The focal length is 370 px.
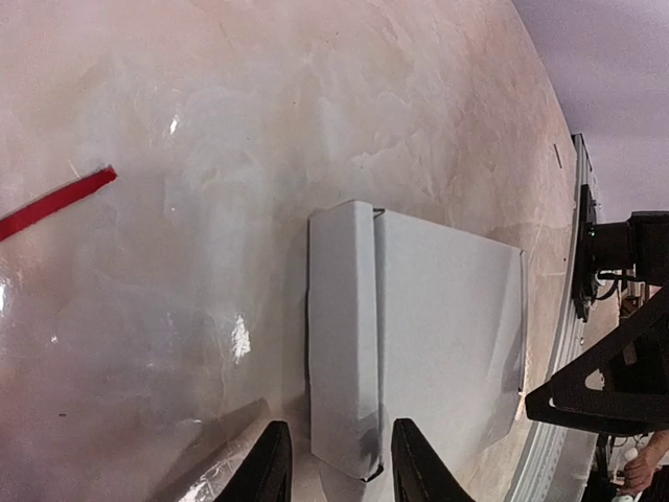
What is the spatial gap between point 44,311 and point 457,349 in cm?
13.0

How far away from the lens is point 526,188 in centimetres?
26.9

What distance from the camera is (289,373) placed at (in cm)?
11.3

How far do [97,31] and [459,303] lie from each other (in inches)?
5.82

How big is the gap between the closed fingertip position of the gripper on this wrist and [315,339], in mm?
30

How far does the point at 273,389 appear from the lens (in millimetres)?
109

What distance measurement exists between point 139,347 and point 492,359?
0.137 meters

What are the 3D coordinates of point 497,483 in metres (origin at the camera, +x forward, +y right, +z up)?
(0.223, 0.122, -0.175)

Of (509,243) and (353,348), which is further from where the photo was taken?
(509,243)

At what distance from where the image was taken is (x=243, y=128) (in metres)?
0.107

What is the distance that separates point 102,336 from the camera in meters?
0.077

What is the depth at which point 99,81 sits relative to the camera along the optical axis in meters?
0.077

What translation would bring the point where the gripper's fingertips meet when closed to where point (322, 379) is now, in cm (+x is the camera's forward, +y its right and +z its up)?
(1.1, -0.5, 1.3)

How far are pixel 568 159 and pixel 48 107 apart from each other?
0.509 meters

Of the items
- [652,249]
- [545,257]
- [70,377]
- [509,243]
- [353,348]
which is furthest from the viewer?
[652,249]

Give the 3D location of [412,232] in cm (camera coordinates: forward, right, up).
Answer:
(11.4, 2.4, 0.6)

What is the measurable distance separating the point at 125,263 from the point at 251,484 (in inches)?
2.36

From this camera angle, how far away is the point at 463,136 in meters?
0.200

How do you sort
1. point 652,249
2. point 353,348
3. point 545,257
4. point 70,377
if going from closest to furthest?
point 70,377 < point 353,348 < point 545,257 < point 652,249

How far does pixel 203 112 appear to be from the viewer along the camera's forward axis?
0.098 meters

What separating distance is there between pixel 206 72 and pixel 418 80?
117 millimetres

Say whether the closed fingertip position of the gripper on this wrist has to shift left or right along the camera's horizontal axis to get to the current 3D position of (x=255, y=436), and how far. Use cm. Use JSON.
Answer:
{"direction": "left", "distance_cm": 2.6}

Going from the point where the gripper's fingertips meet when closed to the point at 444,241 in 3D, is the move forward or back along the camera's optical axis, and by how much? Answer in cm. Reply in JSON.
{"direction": "forward", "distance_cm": 3.2}

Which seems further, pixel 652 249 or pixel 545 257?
pixel 652 249

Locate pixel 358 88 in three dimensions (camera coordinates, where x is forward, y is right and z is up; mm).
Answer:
(143, 9, 68)

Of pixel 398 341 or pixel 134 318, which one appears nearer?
pixel 134 318

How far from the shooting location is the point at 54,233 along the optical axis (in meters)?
0.070
